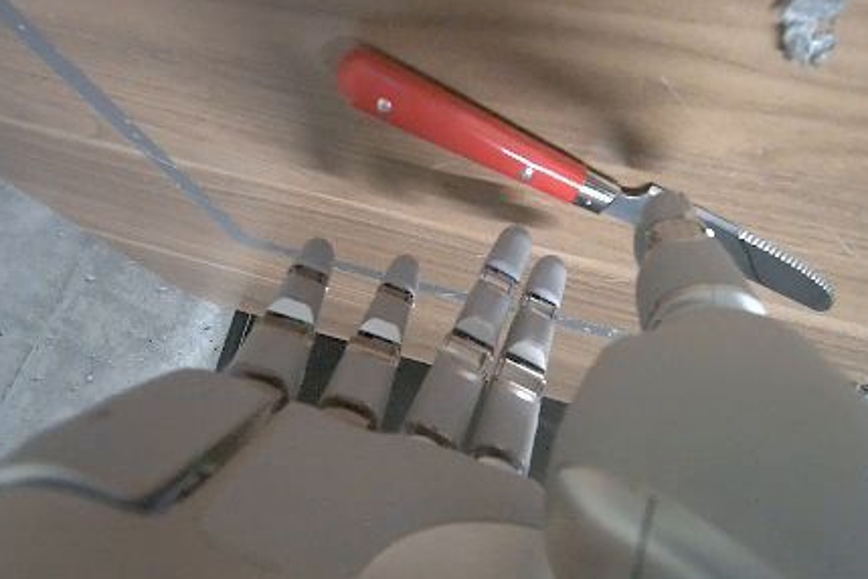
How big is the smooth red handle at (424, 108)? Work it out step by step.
Actual size ≈ 8.7 cm
Edges: (338, 65), (581, 187)
Size in pixels = √((581 - 338)² + (187 - 65)²) = 272 px
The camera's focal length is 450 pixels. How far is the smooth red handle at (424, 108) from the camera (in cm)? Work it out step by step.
Distance from the camera = focal length × actual size / size in pixels = 450 × 8.7 / 272 = 14.4 cm
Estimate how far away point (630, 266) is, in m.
0.21
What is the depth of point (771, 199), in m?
0.15
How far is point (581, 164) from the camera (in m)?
0.16
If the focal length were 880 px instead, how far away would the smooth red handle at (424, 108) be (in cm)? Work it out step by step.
Distance from the camera = focal length × actual size / size in pixels = 880 × 8.7 / 272 = 28.1 cm
